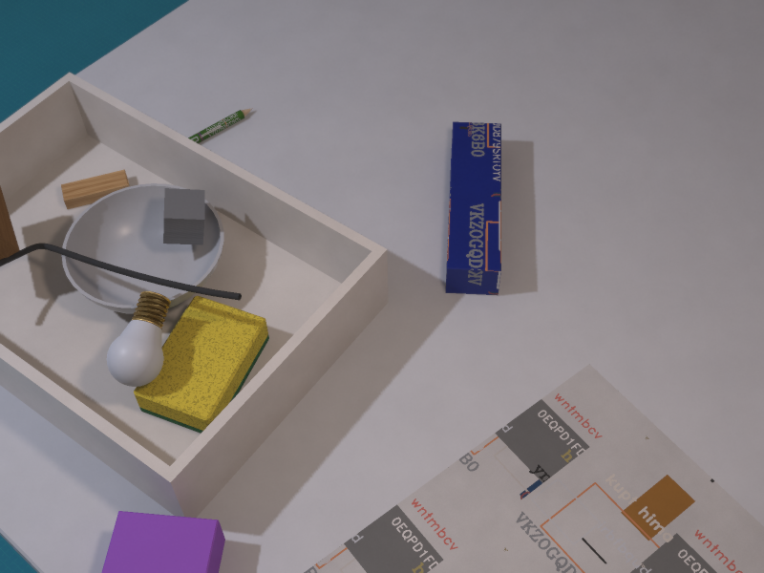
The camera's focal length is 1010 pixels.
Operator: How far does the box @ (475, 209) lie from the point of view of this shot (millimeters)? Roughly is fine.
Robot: I'd say 909 millimetres.
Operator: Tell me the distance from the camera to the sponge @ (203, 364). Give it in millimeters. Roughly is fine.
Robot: Depth: 819 millimetres.
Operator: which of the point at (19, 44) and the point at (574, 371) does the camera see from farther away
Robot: The point at (19, 44) is deeper.
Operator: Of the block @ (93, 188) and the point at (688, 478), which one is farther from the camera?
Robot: The block @ (93, 188) is further away.
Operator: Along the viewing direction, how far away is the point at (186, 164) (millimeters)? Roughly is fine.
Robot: Approximately 933 millimetres.
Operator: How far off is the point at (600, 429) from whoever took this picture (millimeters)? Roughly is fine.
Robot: I'd estimate 814 millimetres.
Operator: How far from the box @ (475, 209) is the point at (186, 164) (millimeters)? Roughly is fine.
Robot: Around 270 millimetres, point to point.
